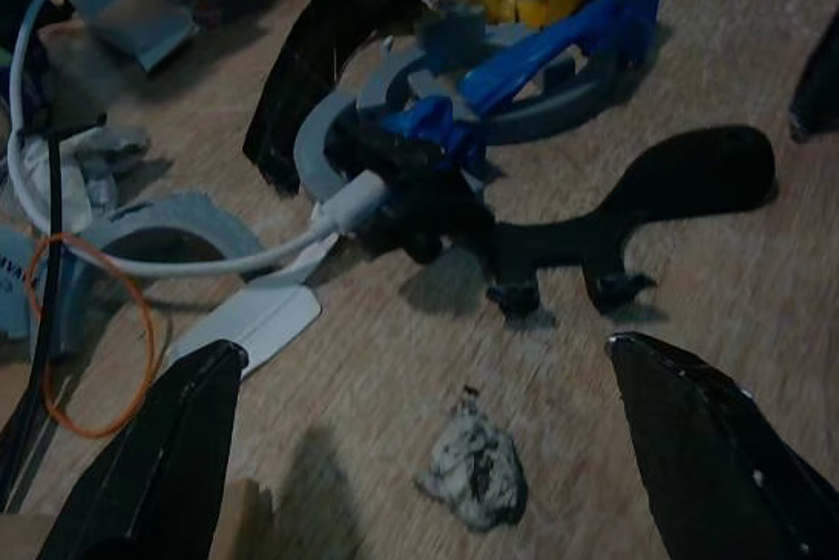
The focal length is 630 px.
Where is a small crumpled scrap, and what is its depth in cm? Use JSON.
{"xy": [473, 459], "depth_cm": 12.7}
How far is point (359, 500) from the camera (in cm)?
12.8
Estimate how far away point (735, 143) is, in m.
0.161
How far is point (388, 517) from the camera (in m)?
0.124
